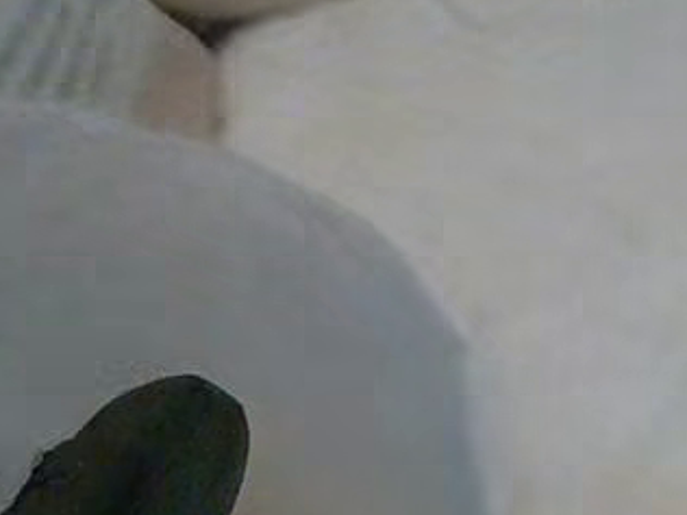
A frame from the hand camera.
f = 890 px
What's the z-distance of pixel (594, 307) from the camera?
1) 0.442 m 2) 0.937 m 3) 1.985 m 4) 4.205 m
1)
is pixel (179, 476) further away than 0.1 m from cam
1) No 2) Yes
1)
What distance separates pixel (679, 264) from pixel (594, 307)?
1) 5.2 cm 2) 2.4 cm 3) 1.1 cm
1)
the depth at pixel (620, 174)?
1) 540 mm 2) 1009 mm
1)
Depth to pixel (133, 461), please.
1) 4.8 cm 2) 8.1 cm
2)
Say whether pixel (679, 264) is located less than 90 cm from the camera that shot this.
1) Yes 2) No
1)
